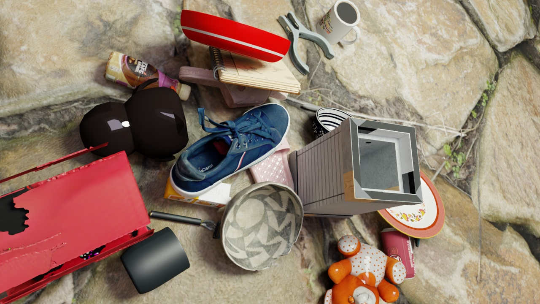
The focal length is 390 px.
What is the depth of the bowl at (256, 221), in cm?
76.7
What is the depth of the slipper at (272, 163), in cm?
83.9
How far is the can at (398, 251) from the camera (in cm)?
89.3
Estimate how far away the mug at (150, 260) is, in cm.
69.3
